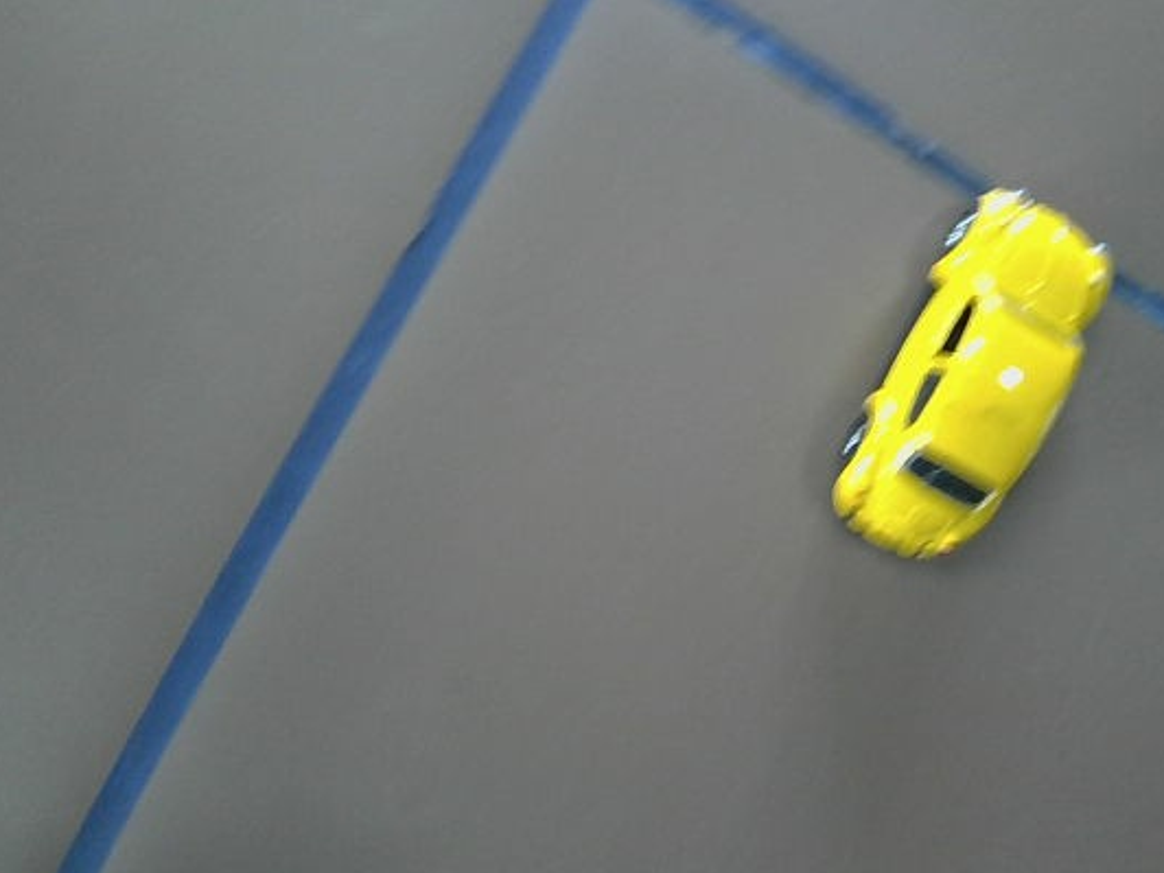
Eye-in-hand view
### Give me the width of the yellow beetle toy car, please. Use cm. Return JSON.
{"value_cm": 4.8}

### longest dimension the yellow beetle toy car
Use cm. Return JSON.
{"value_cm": 11.0}

### Estimate the distance from the camera to the yellow beetle toy car. Use cm. Return JSON.
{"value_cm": 28.6}

